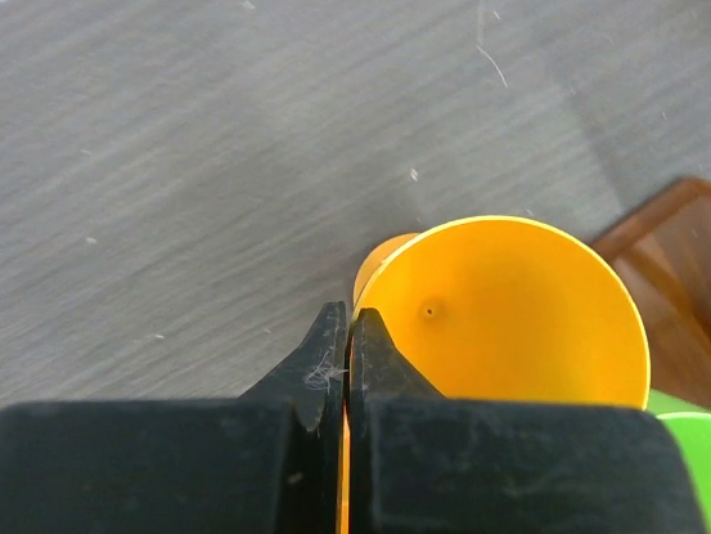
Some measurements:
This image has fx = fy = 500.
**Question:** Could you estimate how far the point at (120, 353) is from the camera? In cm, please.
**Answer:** 30.7 cm.

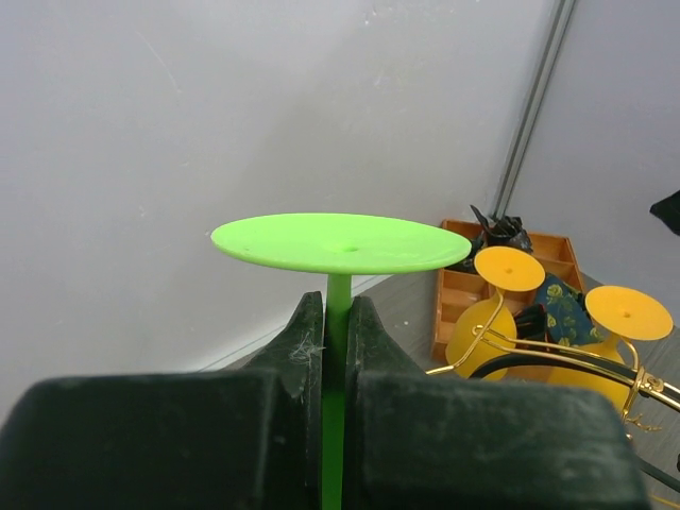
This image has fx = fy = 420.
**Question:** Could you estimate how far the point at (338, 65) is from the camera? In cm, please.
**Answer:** 53.2 cm.

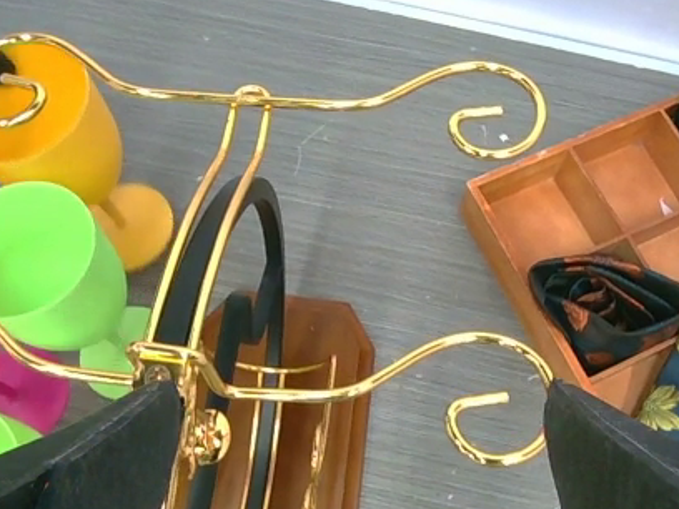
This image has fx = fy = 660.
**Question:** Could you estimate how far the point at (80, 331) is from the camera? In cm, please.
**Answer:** 35.0 cm.

